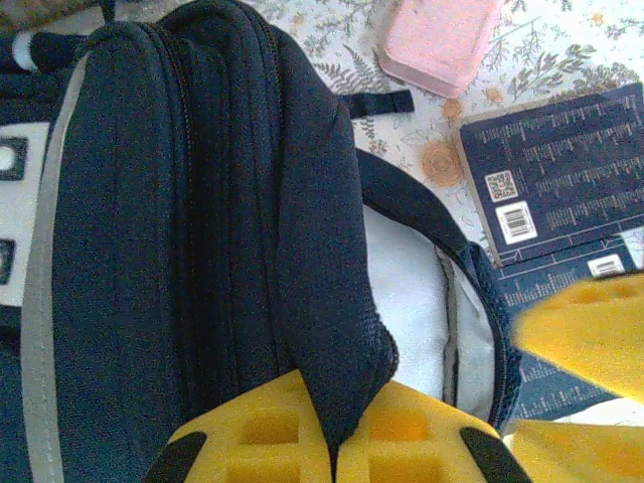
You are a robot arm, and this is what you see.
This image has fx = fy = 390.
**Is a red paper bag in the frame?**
Nope.

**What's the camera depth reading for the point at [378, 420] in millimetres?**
69 mm.

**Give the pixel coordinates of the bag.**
[181, 253]

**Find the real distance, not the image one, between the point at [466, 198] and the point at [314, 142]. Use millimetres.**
291 mm.

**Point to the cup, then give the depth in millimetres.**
I can't find the cup in this picture.

